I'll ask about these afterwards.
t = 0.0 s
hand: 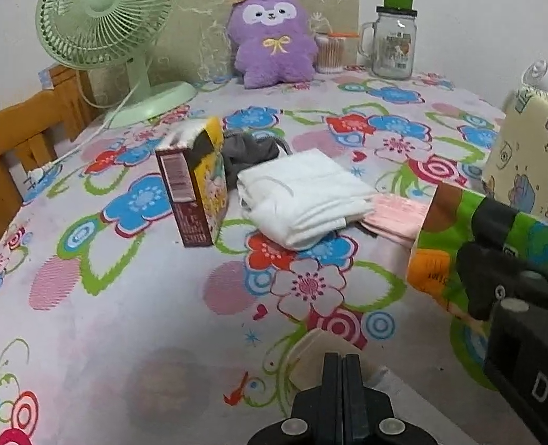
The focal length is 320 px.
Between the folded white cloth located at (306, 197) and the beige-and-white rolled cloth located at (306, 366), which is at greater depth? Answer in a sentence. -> It would be the folded white cloth.
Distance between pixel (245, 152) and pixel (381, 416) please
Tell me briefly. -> Estimated: 0.214 meters.
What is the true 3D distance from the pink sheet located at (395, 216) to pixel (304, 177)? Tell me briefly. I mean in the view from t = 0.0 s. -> Just about 0.066 meters.
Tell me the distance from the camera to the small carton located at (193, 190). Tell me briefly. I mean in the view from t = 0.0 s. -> Around 0.188 meters.
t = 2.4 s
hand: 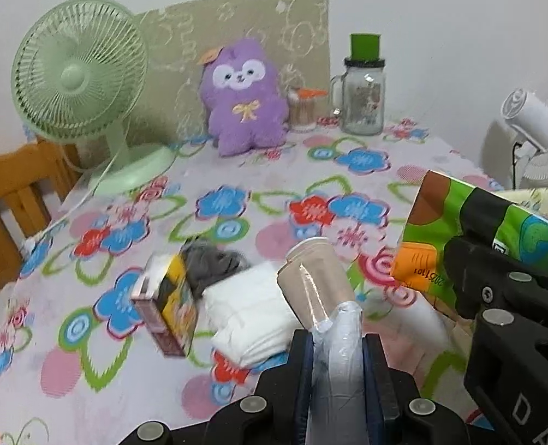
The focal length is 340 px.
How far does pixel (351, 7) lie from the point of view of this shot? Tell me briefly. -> Estimated at 0.574 meters.
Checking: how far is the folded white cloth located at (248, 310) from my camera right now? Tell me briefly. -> Around 0.250 meters.
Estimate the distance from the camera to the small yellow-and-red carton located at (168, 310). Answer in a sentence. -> The camera is 0.235 meters from the small yellow-and-red carton located at (168, 310).
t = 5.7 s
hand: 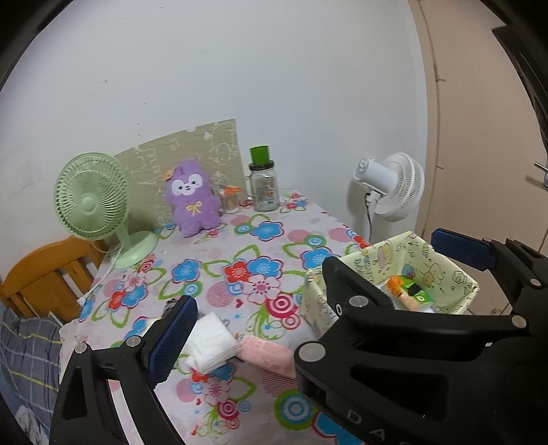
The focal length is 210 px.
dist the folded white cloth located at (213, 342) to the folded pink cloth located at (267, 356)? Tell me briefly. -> Around 0.077 meters.
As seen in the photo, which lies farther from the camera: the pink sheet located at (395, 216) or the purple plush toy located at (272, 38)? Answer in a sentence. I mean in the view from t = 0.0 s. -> I'd go with the purple plush toy.
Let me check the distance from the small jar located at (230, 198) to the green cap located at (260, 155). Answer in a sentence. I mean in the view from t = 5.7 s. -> I get 0.163 meters.
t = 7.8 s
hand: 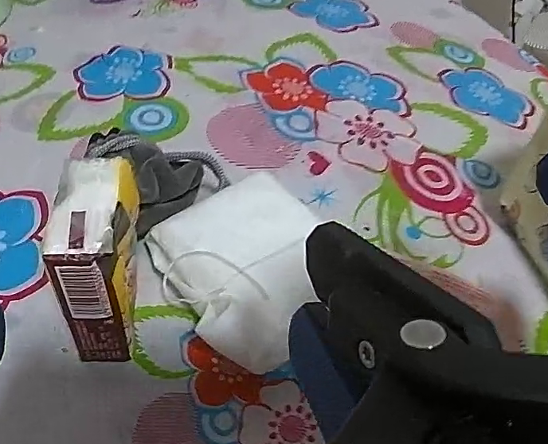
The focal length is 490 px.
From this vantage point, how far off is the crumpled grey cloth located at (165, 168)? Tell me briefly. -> Around 0.226 meters.
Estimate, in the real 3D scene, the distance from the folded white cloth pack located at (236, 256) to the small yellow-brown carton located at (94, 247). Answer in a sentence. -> I'd say 0.070 meters.
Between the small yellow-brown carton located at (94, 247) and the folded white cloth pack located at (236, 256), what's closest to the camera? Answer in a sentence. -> The small yellow-brown carton is the nearer one.
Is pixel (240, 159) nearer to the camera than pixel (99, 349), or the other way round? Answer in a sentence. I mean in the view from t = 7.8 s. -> Pixel (99, 349) is closer to the camera.
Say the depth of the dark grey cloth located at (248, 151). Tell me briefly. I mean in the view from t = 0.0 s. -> Approximately 0.252 meters.
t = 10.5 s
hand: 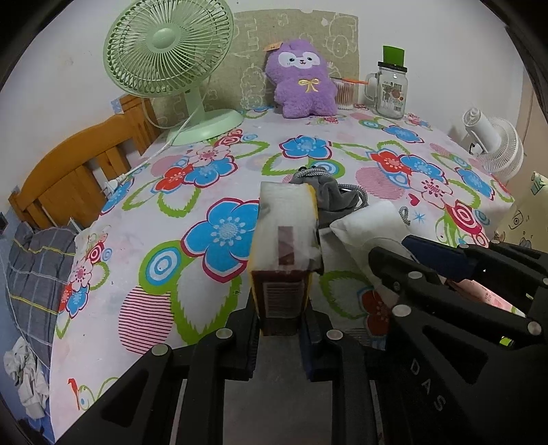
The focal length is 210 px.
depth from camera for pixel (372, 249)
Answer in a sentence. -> It's about 0.122 meters away.
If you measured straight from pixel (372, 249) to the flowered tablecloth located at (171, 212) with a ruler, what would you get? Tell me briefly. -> Around 0.202 meters, point to point.
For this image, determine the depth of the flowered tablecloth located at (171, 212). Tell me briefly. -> Close to 0.213 meters.
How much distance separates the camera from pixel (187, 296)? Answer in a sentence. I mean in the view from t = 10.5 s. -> I'd say 0.145 meters.
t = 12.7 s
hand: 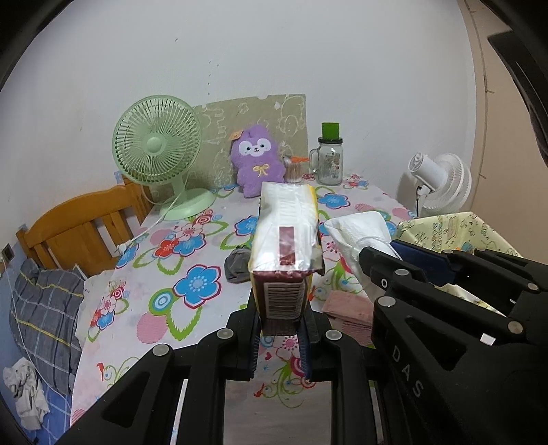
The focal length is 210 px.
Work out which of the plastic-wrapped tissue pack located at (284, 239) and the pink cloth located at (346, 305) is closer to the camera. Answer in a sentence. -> That would be the plastic-wrapped tissue pack.
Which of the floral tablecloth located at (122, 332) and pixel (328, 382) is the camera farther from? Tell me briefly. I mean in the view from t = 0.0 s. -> The floral tablecloth located at (122, 332).
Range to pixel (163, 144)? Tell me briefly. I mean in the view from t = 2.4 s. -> Somewhere near 0.684 meters.
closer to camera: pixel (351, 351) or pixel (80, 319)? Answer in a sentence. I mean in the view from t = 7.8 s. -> That's pixel (351, 351).
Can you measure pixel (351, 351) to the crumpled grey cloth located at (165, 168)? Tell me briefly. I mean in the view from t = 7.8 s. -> ~0.163 meters
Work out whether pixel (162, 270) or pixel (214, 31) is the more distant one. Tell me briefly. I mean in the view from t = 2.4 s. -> Pixel (214, 31), I'd say.
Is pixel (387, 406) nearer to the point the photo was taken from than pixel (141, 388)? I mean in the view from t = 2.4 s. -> Yep
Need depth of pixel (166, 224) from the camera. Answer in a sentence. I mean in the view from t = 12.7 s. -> I'd estimate 0.499 meters.
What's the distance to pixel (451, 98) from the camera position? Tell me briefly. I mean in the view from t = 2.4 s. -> 0.704 meters from the camera.
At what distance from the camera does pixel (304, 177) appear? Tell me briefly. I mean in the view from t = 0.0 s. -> 0.210 meters or so.
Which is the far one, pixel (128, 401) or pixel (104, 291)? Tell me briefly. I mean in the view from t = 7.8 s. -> Pixel (128, 401).
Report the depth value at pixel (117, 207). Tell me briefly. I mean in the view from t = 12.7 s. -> Somewhere near 0.584 meters.
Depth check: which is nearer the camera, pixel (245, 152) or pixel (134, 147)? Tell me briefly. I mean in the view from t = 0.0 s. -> Pixel (245, 152), by the look of it.
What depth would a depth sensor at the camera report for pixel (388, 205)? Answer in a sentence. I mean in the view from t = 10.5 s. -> I'd say 0.146 meters.
